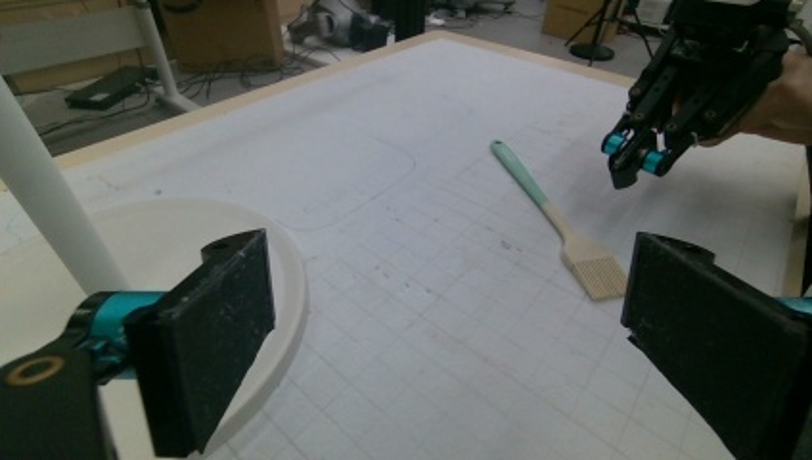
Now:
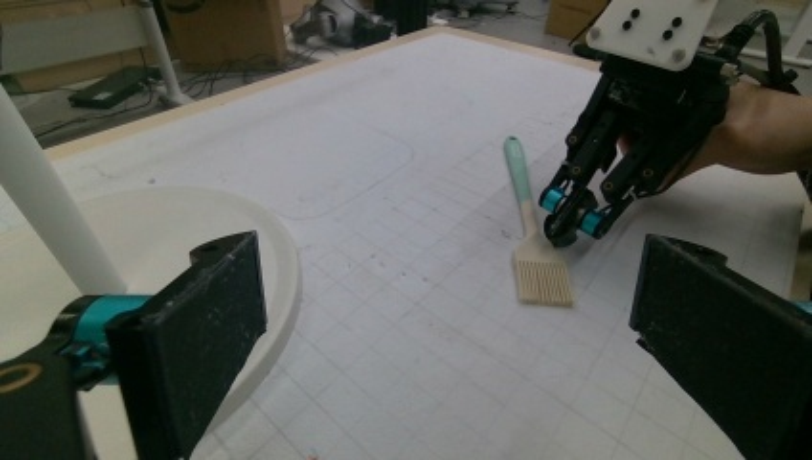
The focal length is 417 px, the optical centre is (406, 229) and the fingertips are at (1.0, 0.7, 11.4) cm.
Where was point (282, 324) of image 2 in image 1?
[291, 337]
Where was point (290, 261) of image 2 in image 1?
[296, 273]
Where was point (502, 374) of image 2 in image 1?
[504, 384]
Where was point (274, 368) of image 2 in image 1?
[284, 380]
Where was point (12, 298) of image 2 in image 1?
[26, 310]
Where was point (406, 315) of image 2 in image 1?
[411, 326]
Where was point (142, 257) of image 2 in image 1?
[152, 268]
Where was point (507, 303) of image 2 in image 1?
[508, 314]
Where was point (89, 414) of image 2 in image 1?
[108, 408]
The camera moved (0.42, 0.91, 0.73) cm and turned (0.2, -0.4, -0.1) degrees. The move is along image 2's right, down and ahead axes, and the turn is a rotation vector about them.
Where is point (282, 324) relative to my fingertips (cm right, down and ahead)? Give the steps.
In image 1: (291, 337)
Lens distortion: small
With the camera's turn undone = (291, 337) rotated by (-0.2, 0.4, 0.1) degrees = (294, 338)
Disparity in y = 338 - 324 = 14 px
Pixels from centre = 338 - 229 = 109 px
Depth = (focal length · move down - pixels from centre · move ahead) / disparity = (417 · 0.91 - 109 · 0.73) / 14 = (379.47 - 79.57) / 14 = 299.9 / 14 = 21.4 cm
Right of the camera = (x - centre x) · depth / focal length = (282 - 406) · 21.4 / 417 = -6.4 cm
Down from the camera = (y - centre y) · depth / focal length = (324 - 229) · 21.4 / 417 = 4.9 cm
Offset = (right, down, depth) - fingertips = (-6.4, 4.9, 21.4) - (1.0, 0.7, 11.4) = (-7.4, 4.2, 10.0) cm
Is that point where the fingertips would close? no
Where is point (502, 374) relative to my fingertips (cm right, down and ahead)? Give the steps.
In image 1: (504, 384)
Lens distortion: small
With the camera's turn undone = (504, 384) rotated by (-0.2, 0.4, 0.1) degrees = (507, 386)
Disparity in y = 386 - 374 = 12 px
Pixels from centre = 386 - 229 = 157 px
Depth = (focal length · move down - pixels from centre · move ahead) / disparity = (417 · 0.91 - 157 · 0.73) / 12 = (379.47 - 114.61) / 12 = 264.86 / 12 = 22.1 cm
Right of the camera = (x - centre x) · depth / focal length = (502 - 406) · 22.1 / 417 = 5.1 cm
Down from the camera = (y - centre y) · depth / focal length = (374 - 229) · 22.1 / 417 = 7.7 cm
Offset = (right, down, depth) - fingertips = (5.1, 7.7, 22.1) - (1.0, 0.7, 11.4) = (4.1, 7.0, 10.7) cm
Is that point where the fingertips would close? no
